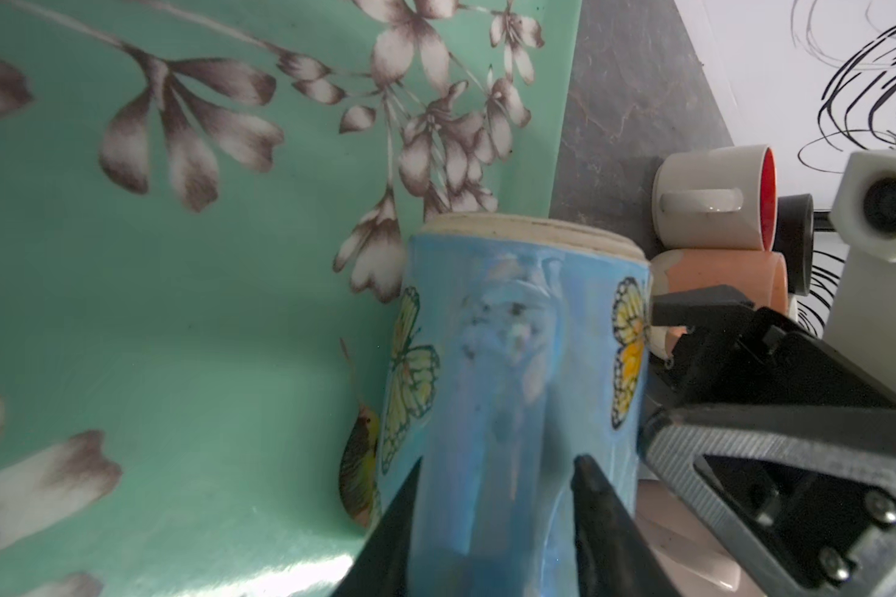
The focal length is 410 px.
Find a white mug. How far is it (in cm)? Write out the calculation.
Location: (713, 209)
Edge pixels: (713, 247), (715, 149)
Apparent span = √((715 - 713)² + (247 - 149)²) = 98 px
Real span ≈ 7.5 cm
Distance from the camera = focal length · real span / apparent span = 410 · 7.5 / 98 = 31.4 cm
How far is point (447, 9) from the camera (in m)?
0.17
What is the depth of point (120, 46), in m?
0.09
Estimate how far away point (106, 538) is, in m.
0.09
